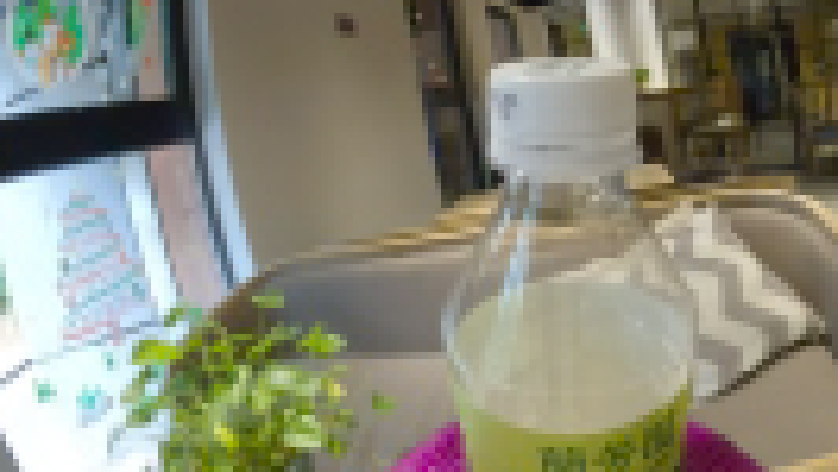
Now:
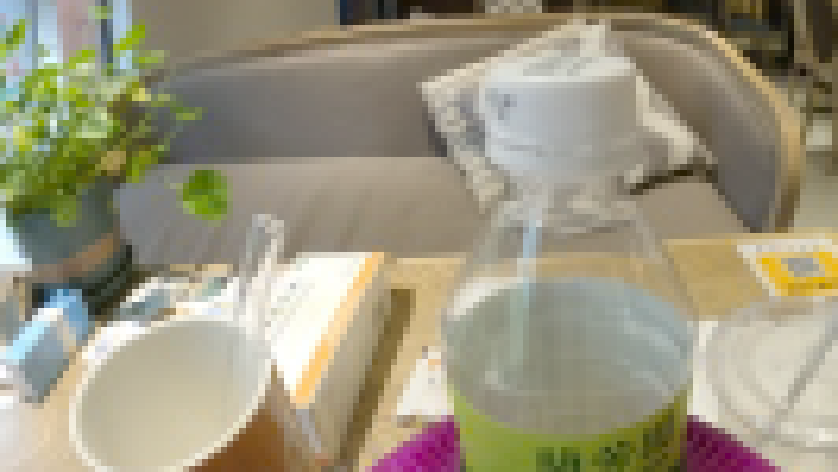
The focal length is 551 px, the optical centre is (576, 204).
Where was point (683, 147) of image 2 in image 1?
[798, 320]
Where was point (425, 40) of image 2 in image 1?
hidden
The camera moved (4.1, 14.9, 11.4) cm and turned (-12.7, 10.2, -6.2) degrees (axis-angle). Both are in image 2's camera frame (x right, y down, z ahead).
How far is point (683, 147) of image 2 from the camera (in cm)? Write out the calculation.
In image 1: (798, 320)
Lens distortion: too large to triangulate
Depth by eye ~ 112.1 cm
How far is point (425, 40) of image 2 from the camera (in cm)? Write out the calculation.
In image 1: hidden, so can't triangulate
Depth by eye ~ 129.9 cm
